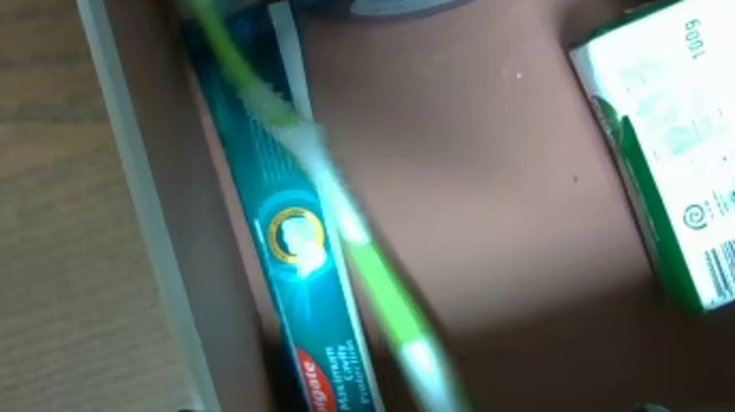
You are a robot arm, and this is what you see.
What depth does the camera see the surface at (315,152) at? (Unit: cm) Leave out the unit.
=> 20.0
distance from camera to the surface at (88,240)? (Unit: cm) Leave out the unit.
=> 20.7
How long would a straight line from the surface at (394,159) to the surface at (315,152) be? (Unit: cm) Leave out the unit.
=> 2.6
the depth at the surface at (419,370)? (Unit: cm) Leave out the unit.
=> 21.3
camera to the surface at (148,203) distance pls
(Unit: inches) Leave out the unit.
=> 4.7
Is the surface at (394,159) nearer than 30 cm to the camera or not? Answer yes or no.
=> Yes.
